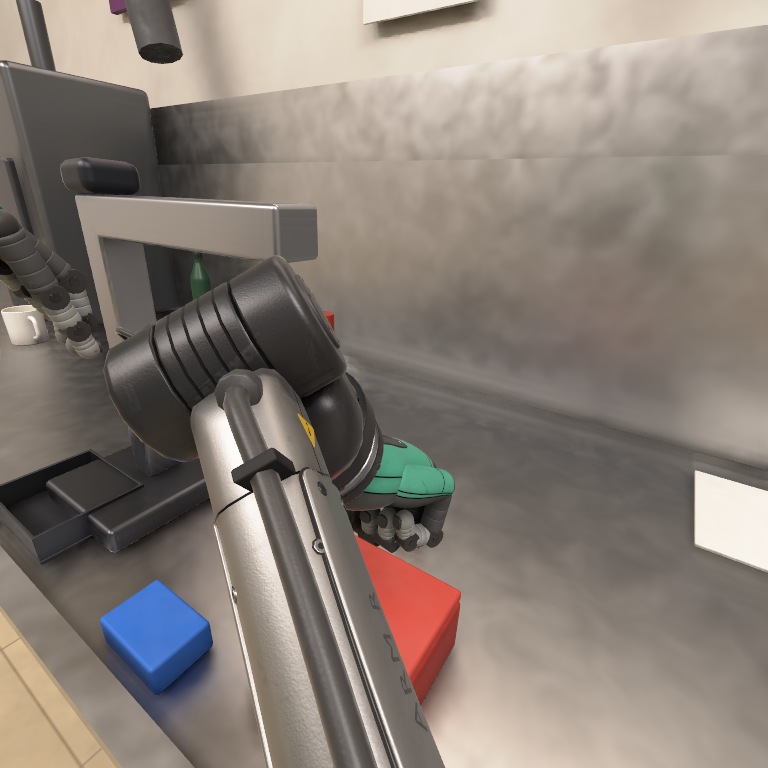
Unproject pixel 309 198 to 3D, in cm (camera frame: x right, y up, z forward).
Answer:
(-19.4, 48.3, 112.0)

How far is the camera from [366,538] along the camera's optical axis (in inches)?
11.52

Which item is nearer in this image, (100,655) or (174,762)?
(174,762)

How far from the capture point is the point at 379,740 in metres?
0.078

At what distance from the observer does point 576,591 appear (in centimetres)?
50.0

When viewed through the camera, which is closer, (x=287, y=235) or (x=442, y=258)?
(x=287, y=235)

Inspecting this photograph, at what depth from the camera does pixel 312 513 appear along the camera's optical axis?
0.343 ft

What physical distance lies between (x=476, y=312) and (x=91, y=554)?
0.801m

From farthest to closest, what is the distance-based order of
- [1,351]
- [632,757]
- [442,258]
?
[1,351]
[442,258]
[632,757]

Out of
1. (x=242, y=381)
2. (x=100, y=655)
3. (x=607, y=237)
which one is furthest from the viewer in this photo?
(x=607, y=237)

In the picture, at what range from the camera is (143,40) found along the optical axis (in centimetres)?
140.2

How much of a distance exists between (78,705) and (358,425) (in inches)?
15.33

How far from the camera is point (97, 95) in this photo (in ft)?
4.069

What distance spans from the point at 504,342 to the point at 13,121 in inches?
54.12

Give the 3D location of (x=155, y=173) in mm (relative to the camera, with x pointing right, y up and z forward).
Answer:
(-756, 696, 1423)

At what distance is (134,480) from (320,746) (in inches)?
24.55

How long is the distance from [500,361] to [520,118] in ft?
1.577

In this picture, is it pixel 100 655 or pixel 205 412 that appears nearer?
pixel 205 412

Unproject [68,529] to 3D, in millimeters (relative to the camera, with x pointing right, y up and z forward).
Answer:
(-384, -177, 524)

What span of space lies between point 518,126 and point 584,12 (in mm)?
435

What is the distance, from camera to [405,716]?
0.275ft

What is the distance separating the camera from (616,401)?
854 mm

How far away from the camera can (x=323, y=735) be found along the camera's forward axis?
3.07 inches
